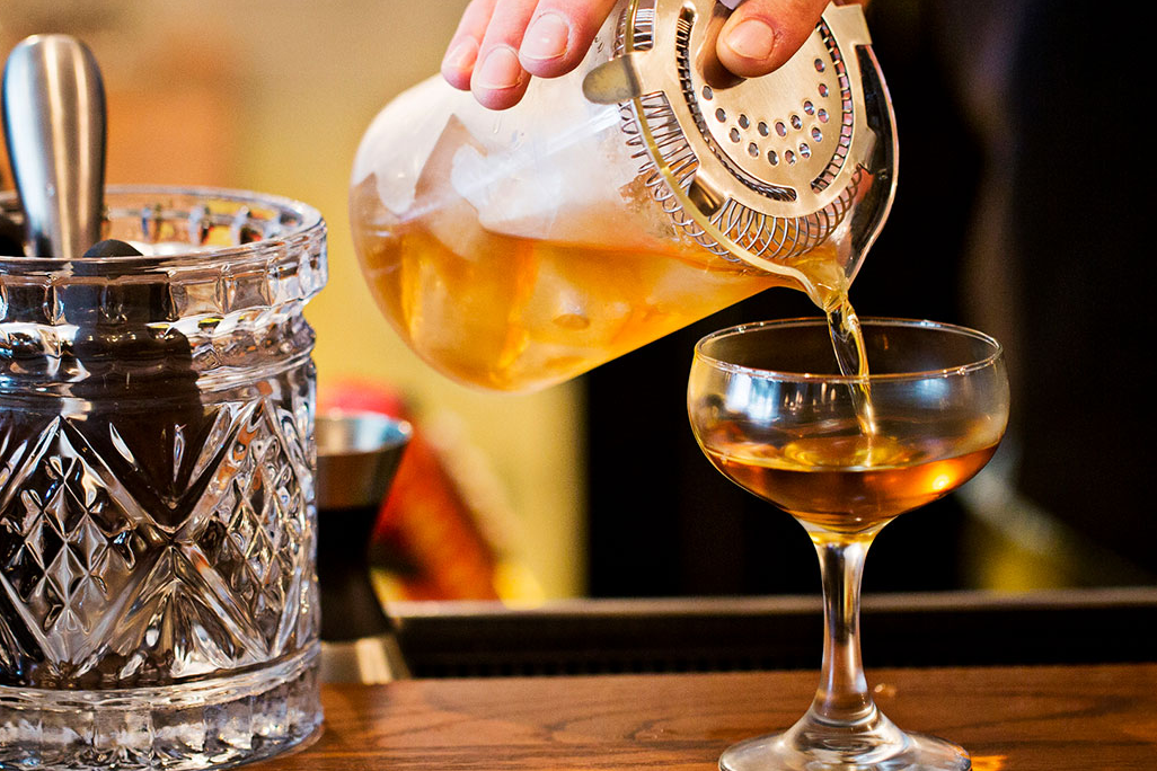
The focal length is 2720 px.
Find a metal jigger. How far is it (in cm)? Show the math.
Location: (350, 546)
Edges: (355, 413), (355, 683)
Span in the image = 683 - 413 = 270 px
Actual span: about 9.4 cm
Depth = focal length * actual span / span in the image = 2720 * 9.4 / 270 = 94.7 cm
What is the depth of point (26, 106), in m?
0.86
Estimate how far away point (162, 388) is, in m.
0.81
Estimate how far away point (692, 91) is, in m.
0.79
